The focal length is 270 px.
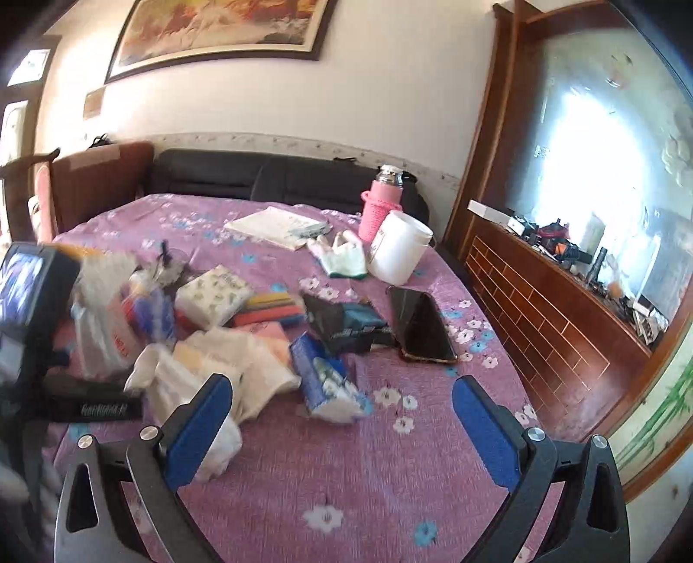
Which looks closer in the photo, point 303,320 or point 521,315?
point 303,320

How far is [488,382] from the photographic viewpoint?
27.0 centimetres

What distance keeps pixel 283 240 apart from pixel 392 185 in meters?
0.261

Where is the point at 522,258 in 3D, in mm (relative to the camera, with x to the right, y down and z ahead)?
(696, -156, 853)

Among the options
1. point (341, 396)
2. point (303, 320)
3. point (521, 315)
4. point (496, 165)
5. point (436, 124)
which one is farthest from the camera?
point (436, 124)

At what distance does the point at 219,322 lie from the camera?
23.3cm

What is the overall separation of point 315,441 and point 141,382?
0.139 metres

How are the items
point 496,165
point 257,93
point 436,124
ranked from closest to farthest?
1. point 496,165
2. point 257,93
3. point 436,124

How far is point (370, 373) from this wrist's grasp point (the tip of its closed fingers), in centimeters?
14.9

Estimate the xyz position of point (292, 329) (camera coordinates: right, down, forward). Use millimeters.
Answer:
(-58, 35, 301)

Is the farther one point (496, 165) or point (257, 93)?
point (257, 93)

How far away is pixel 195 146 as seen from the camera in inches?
56.63

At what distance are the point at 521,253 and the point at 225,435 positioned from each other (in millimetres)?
1086

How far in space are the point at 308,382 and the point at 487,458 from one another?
0.480ft

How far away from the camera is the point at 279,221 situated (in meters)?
0.599

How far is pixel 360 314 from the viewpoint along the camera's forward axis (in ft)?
0.865

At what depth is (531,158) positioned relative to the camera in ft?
3.429

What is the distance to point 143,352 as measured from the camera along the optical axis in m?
0.143

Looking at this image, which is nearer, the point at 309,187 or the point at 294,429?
the point at 294,429

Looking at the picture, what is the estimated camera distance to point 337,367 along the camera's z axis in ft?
0.716

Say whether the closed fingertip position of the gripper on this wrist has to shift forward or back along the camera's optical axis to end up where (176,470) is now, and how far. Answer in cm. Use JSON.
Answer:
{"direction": "back", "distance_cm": 7.3}

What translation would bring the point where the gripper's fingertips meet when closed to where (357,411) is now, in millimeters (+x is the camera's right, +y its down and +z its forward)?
(11, 54, 72)

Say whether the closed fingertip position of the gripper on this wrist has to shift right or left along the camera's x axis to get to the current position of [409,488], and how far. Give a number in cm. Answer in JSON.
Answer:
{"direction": "right", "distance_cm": 5.2}

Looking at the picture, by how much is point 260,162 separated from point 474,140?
1.335 metres

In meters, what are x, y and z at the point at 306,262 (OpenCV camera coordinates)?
(-0.062, -0.063, 0.452)

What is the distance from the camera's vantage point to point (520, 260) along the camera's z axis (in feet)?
2.831

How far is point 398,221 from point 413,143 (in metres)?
1.526
